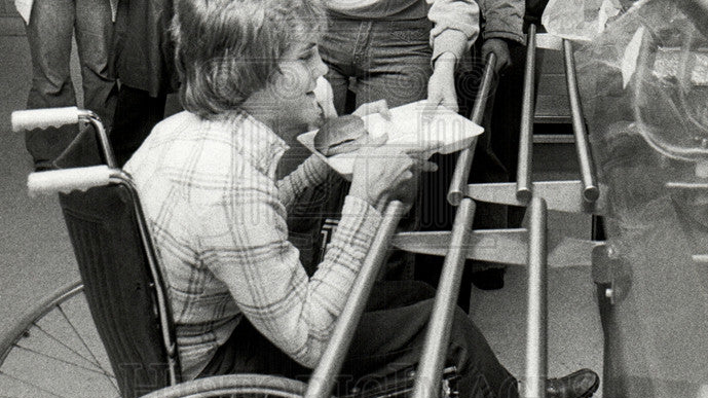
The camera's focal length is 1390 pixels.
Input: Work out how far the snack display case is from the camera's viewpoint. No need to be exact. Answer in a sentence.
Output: The picture puts the snack display case at a depth of 7ft.
